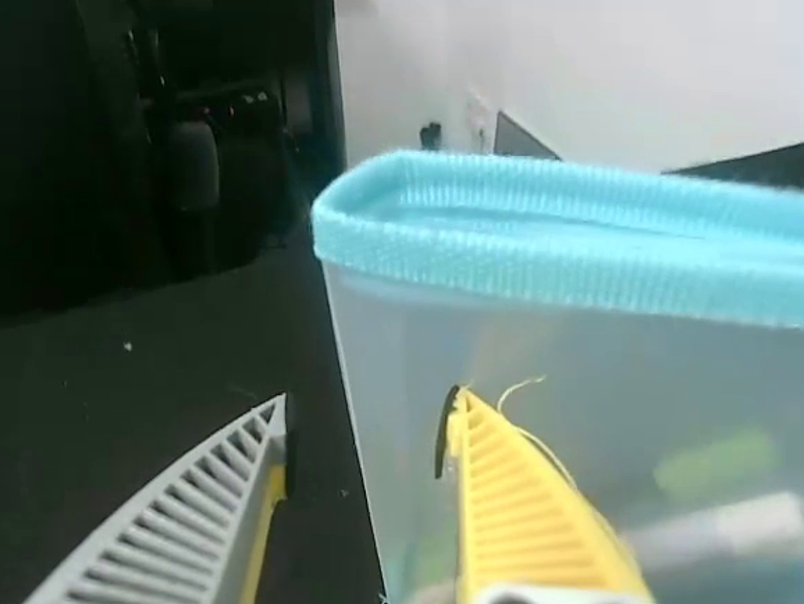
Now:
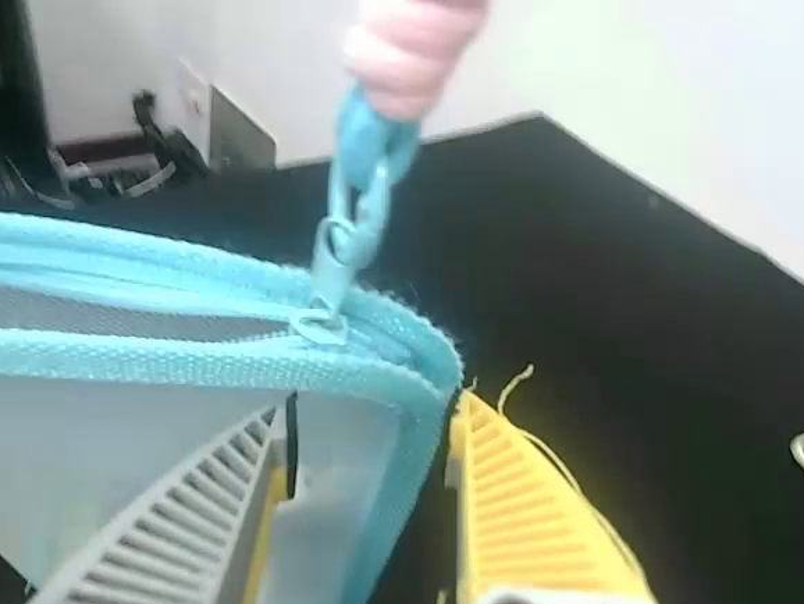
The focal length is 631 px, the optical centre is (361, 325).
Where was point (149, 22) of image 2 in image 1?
[440, 56]
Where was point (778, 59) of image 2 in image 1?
out of view
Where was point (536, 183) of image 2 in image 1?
out of view
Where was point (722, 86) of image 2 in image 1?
out of view
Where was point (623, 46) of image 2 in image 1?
out of view
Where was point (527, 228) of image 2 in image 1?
out of view
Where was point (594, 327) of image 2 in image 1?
out of view
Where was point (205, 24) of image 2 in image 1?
[496, 50]
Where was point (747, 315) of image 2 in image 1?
out of view
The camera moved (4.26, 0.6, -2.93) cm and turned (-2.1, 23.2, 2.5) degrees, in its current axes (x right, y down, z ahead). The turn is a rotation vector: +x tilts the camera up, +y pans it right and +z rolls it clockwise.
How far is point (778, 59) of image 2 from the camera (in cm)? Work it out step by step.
In image 1: out of view, so can't triangulate
Depth by eye: about 56.3 cm
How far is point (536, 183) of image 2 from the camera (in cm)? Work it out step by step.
In image 1: out of view, so can't triangulate
Depth by eye: about 70.7 cm
